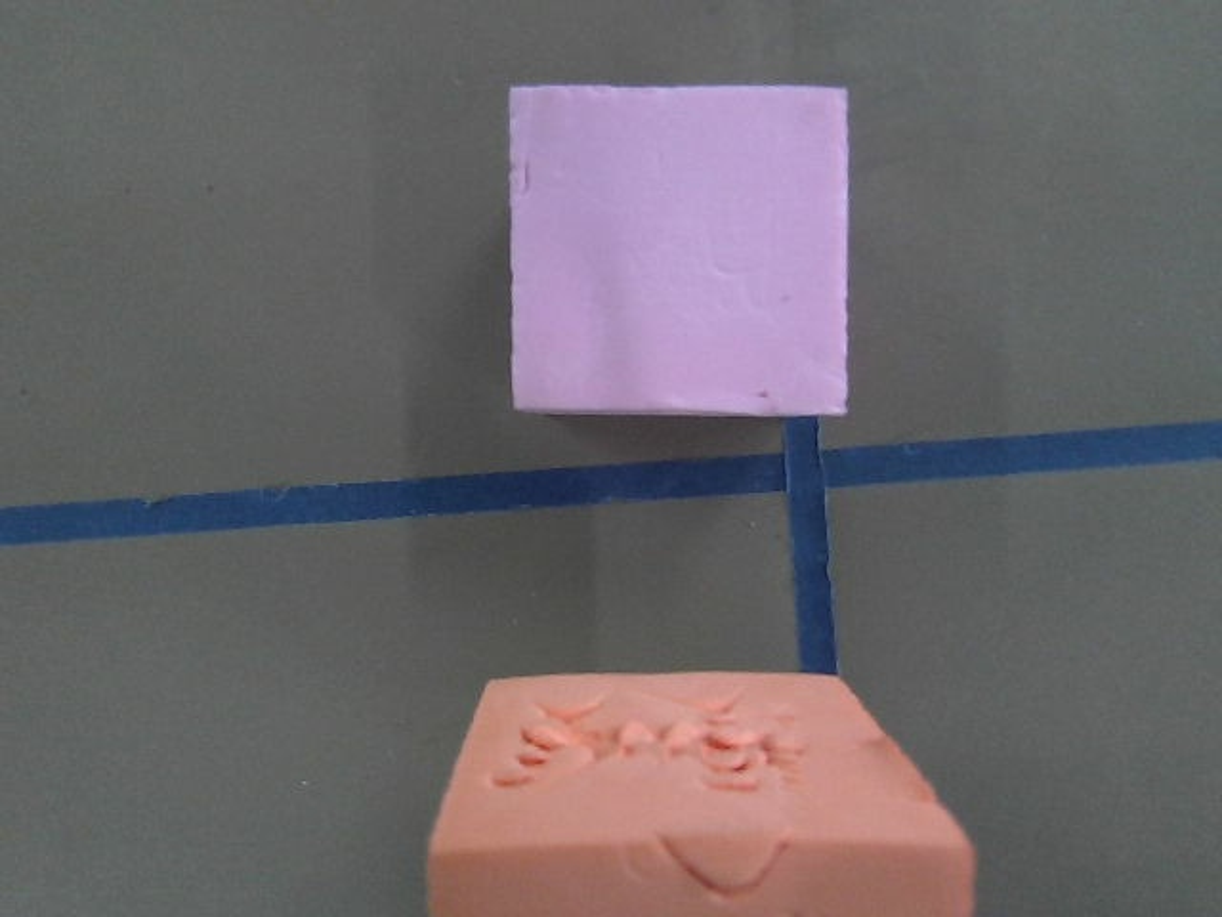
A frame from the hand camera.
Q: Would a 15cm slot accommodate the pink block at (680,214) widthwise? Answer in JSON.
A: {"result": true}
